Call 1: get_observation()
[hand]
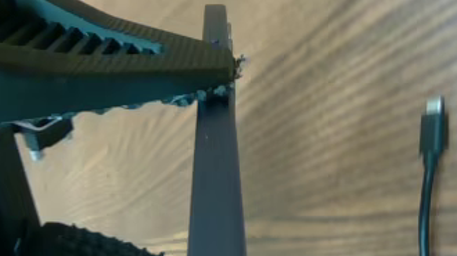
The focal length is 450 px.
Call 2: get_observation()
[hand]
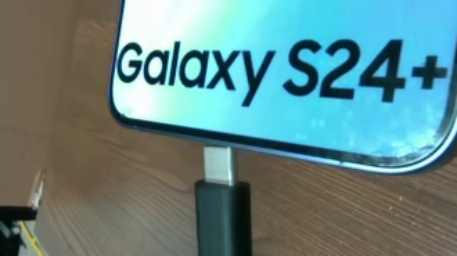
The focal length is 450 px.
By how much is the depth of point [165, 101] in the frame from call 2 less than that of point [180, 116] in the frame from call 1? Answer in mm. 320 millimetres
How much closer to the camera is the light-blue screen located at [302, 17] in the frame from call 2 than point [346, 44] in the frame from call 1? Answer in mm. 192 millimetres
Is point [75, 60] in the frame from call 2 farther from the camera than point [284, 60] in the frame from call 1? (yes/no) yes
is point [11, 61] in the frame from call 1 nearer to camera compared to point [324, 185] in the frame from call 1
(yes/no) yes
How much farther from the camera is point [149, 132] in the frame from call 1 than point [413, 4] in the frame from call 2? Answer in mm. 395 millimetres
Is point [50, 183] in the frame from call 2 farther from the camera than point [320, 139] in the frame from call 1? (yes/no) yes
